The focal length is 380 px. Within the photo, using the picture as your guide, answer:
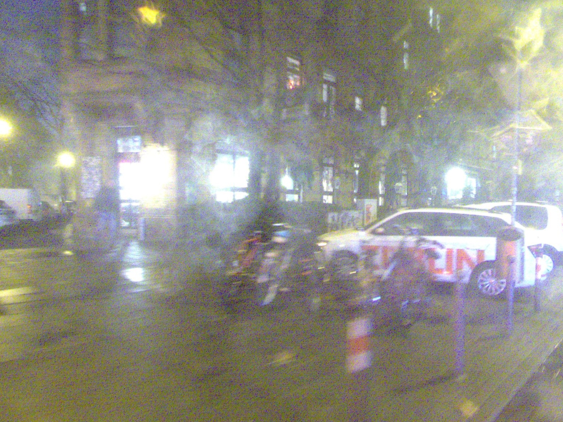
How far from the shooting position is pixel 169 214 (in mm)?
12229

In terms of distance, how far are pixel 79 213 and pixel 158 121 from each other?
508 cm

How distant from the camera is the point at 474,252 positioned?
624 centimetres

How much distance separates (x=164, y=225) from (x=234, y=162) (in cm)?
349

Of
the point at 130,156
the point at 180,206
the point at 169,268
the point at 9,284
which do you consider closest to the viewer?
the point at 9,284

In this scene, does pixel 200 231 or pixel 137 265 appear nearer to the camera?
pixel 137 265

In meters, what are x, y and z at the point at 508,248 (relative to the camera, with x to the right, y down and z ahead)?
(3.06, 0.48, 4.98)

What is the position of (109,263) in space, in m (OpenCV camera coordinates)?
(-3.52, 1.04, 7.86)

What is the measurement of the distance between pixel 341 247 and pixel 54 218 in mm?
19327

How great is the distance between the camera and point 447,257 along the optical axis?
21.0ft

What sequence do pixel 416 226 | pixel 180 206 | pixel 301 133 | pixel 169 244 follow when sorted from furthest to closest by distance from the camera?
pixel 180 206
pixel 169 244
pixel 301 133
pixel 416 226

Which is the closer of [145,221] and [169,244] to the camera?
[169,244]

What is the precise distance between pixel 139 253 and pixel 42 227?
12.6 m

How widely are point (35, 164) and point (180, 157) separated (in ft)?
267

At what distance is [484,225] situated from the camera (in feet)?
20.4

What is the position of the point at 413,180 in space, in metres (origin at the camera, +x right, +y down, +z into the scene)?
(8.07, -1.82, 22.83)

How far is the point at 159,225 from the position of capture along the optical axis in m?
12.2

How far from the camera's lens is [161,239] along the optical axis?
12.1 m

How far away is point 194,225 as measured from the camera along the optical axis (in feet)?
37.9

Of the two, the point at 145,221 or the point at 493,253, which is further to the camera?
the point at 145,221

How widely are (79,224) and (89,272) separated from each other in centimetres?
700

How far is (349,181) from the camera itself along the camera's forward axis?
18.6 m

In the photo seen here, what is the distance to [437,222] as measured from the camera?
21.3 feet
